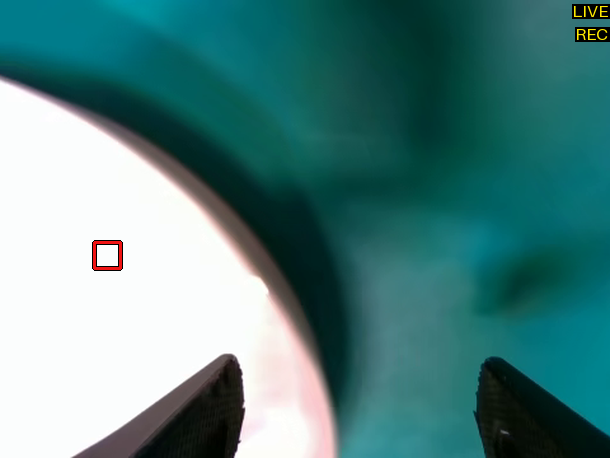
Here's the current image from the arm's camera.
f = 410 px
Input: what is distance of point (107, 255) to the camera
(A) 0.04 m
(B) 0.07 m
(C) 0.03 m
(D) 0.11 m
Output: D
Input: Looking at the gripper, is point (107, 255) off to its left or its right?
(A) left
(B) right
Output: A
